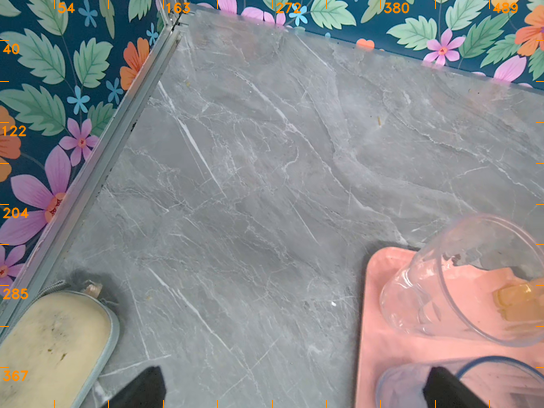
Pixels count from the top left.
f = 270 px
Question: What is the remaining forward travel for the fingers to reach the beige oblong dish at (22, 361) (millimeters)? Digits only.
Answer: 85

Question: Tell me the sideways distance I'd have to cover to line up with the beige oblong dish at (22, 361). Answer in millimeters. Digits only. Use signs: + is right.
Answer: -221

